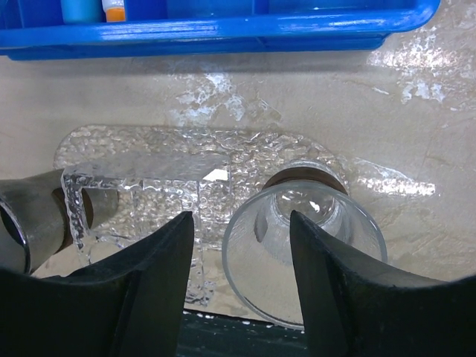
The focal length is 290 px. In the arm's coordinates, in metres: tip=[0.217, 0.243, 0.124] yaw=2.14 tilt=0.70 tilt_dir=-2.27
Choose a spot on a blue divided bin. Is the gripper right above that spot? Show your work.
Blue divided bin: pixel (159, 26)
Spot straight below the gripper: (273, 177)
Gap right in the picture ~ -0.052 m
Gap up in the picture ~ 0.099 m
Picture right, in the arm's axes = (cos(yaw), sin(yaw)) = (cos(2.14), sin(2.14)) = (-0.539, 0.842)
Picture up, in the arm's axes = (-sin(yaw), cos(yaw)) = (-0.842, -0.539)
Move = gap right * picture right + gap up * picture up = -0.052 * (-0.539, 0.842) + 0.099 * (-0.842, -0.539) = (-0.055, -0.097) m
Goal = tip + move = (0.217, 0.243) + (-0.055, -0.097) = (0.162, 0.146) m
Length of the move = sqrt((-0.055)**2 + (-0.097)**2) = 0.112 m
Lined up (within 0.02 m)? 0.112 >= 0.02, so no
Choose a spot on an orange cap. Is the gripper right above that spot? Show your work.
Orange cap: pixel (114, 14)
Spot straight below the gripper: (273, 177)
Gap right in the picture ~ -0.113 m
Gap up in the picture ~ 0.126 m
Picture right, in the arm's axes = (cos(yaw), sin(yaw)) = (cos(2.14), sin(2.14)) = (-0.539, 0.842)
Picture up, in the arm's axes = (-sin(yaw), cos(yaw)) = (-0.842, -0.539)
Move = gap right * picture right + gap up * picture up = -0.113 * (-0.539, 0.842) + 0.126 * (-0.842, -0.539) = (-0.045, -0.163) m
Goal = tip + move = (0.217, 0.243) + (-0.045, -0.163) = (0.172, 0.080) m
Length of the move = sqrt((-0.045)**2 + (-0.163)**2) = 0.169 m
Lined up (within 0.02 m)? 0.169 >= 0.02, so no
